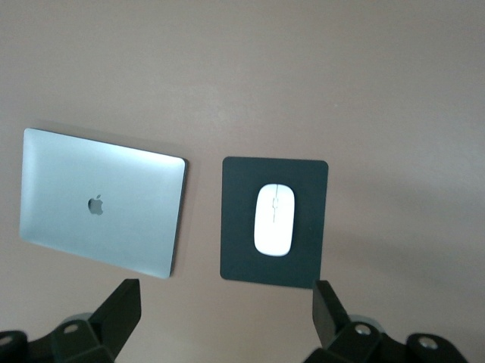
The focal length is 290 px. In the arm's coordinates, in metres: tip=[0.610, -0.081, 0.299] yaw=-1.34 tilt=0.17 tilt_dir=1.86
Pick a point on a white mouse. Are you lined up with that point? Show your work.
White mouse: pixel (275, 204)
Going straight down, the gripper lands at: (269, 207)
Error right in the image: about 0.009 m
Error up in the image: about 0.005 m
Image right, in the arm's axes = (cos(yaw), sin(yaw)) = (cos(-1.34), sin(-1.34)) = (0.229, -0.973)
Image up, in the arm's axes = (-sin(yaw), cos(yaw)) = (0.973, 0.229)
Move = error right * image right + error up * image up = 0.009 * (0.229, -0.973) + 0.005 * (0.973, 0.229) = (0.007, -0.008) m
New position = tip + move = (0.610, -0.081) + (0.007, -0.008) = (0.617, -0.089) m
Distance to move = sqrt(0.007^2 + (-0.008)^2) = 0.011 m
Lined up (within 0.02 m)? 0.011 < 0.02, so yes
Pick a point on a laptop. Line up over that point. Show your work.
Laptop: pixel (100, 202)
Going straight down, the gripper lands at: (269, 207)
Error right in the image: about -0.292 m
Error up in the image: about 0.004 m
Image right, in the arm's axes = (cos(yaw), sin(yaw)) = (cos(-1.34), sin(-1.34)) = (0.229, -0.973)
Image up, in the arm's axes = (-sin(yaw), cos(yaw)) = (0.973, 0.229)
Move = error right * image right + error up * image up = -0.292 * (0.229, -0.973) + 0.004 * (0.973, 0.229) = (-0.063, 0.285) m
New position = tip + move = (0.610, -0.081) + (-0.063, 0.285) = (0.547, 0.204) m
Distance to move = sqrt((-0.063)^2 + 0.285^2) = 0.292 m
Already lined up (within 0.02 m)? 0.292 >= 0.02, so no
